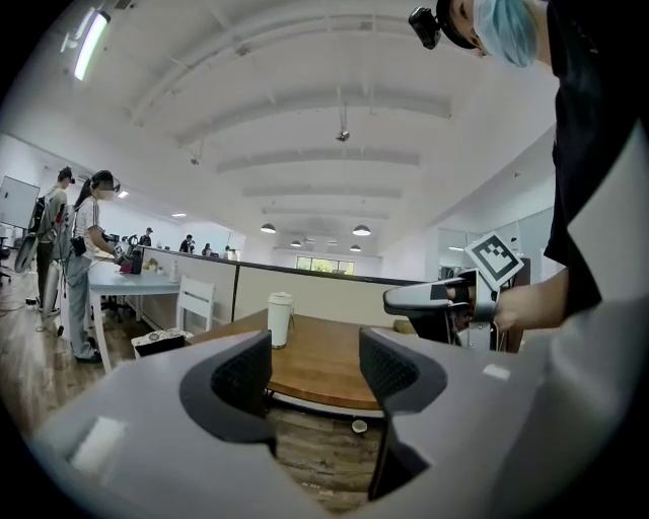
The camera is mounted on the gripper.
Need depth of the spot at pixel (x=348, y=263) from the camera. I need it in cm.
Estimated at 654.9 centimetres.
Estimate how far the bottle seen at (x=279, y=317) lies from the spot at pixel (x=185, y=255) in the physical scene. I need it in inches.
approx 52.1 inches
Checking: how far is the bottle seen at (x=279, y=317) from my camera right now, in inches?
19.6 inches, roughly.
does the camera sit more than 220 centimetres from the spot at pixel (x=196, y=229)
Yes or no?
yes
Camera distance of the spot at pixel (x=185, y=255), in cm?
Its depth is about 114.6 centimetres.
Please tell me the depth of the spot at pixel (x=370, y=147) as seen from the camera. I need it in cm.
It's roughly 285.5 centimetres from the lens.
